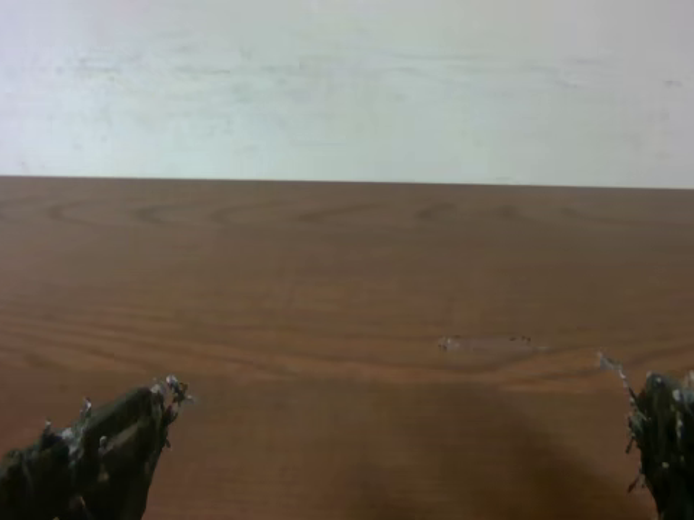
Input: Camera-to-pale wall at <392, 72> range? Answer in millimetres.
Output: 541
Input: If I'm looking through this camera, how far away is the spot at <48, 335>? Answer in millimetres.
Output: 388
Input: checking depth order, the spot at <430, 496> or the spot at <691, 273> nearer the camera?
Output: spot at <430, 496>
